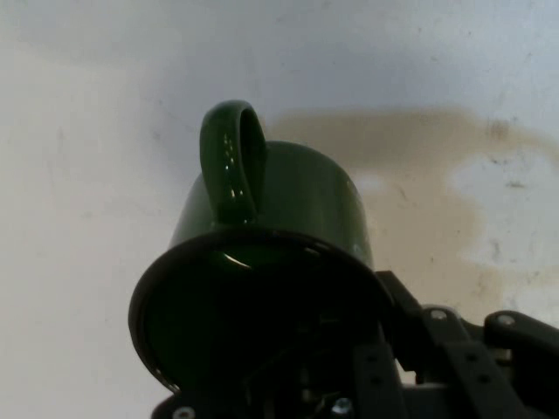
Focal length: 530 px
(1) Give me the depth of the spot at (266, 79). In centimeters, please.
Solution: The depth is 26.0cm.
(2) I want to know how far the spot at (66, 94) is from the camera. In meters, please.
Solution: I'd estimate 0.292m.
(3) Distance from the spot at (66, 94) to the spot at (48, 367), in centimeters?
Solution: About 17.6cm apart.
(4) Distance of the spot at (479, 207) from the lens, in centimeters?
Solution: Roughly 24.6cm.
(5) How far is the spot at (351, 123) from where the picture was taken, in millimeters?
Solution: 253mm.
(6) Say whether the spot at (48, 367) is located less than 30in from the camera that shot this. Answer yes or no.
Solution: Yes
